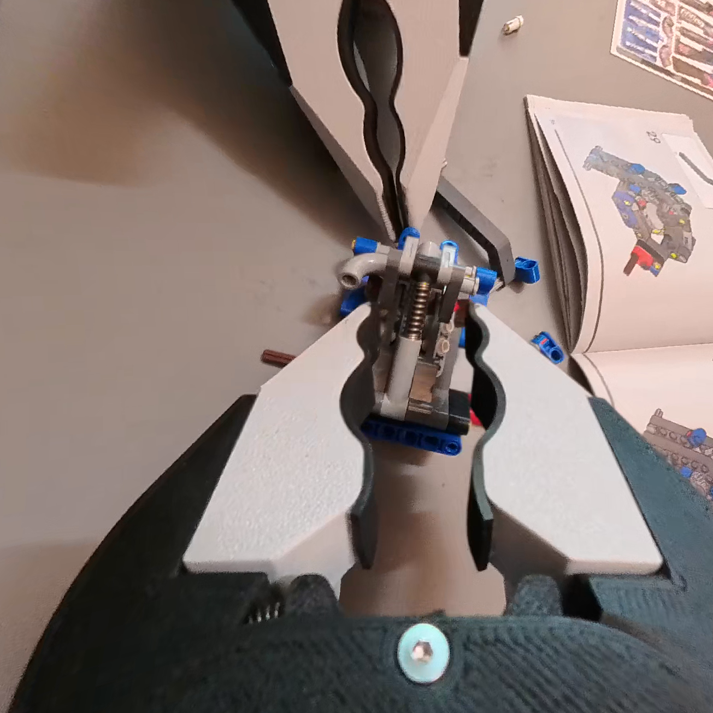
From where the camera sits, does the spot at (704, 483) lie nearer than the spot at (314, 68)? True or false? false
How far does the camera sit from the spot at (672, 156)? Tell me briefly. Approximately 21 centimeters.
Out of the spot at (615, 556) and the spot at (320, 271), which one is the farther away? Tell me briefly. The spot at (320, 271).
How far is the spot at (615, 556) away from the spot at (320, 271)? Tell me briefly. Best guess: 15 centimeters.
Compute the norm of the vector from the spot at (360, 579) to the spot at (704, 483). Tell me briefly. roughly 15 centimeters
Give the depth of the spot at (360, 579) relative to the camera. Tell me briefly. The depth is 17 centimeters.
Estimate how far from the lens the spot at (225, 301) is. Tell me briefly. 18 centimeters.
